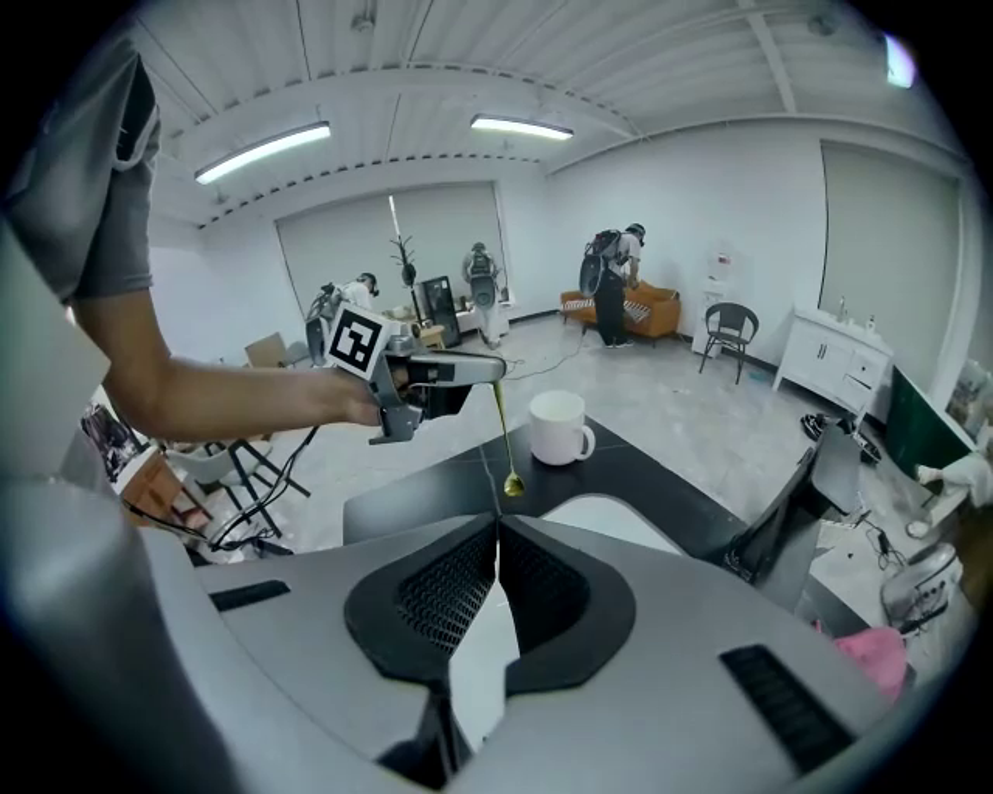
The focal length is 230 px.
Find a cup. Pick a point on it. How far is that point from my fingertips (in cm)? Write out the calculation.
Where the fingertips would meet: pixel (485, 511), depth ≈ 10.7 cm
Cup: pixel (557, 428), depth ≈ 31.7 cm
Forward = object depth - fingertip depth = 31.7 - 10.7 = 21.0 cm
Right of the fingertips ≈ 8.6 cm
Down from the fingertips ≈ -1.4 cm
Total distance = sqrt(forward^2 + right^2 + down^2) = sqrt(21.0^2 + 8.6^2 + (-1.4)^2) = 22.7 cm
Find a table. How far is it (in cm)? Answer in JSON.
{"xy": [411, 498], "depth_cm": 33.7}
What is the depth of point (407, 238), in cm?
298.5
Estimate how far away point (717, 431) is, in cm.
127.2
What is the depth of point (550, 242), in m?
3.846
